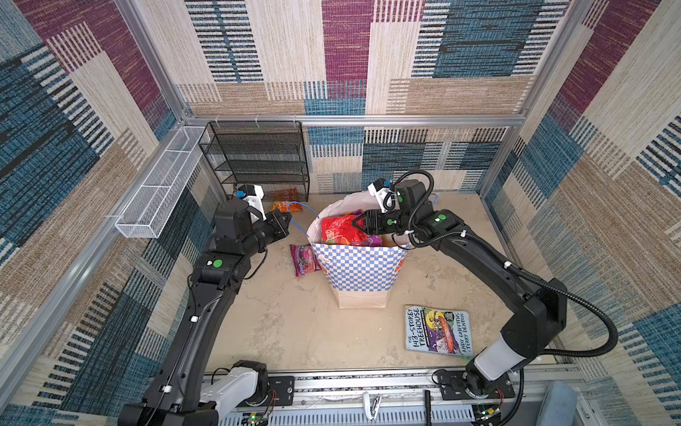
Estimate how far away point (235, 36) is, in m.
0.771
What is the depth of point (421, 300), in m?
0.919
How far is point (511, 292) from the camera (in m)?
0.468
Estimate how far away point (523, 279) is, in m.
0.467
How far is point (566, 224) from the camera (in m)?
0.812
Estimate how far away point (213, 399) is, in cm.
47.4
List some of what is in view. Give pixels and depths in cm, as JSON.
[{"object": "treehouse children's book", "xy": [428, 329], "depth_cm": 83.1}, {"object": "black wire shelf rack", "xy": [271, 155], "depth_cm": 111.7}]
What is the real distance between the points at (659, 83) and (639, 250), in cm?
35.6
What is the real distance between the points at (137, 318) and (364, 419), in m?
0.668
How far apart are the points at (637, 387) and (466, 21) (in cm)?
101.8
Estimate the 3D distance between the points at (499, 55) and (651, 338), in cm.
83.5
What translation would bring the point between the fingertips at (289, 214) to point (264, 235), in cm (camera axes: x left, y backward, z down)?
3.0, 12.0, 5.0
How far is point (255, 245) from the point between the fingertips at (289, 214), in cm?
16.5
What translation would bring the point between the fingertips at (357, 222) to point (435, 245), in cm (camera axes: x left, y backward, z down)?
-15.7, 20.1, 4.9
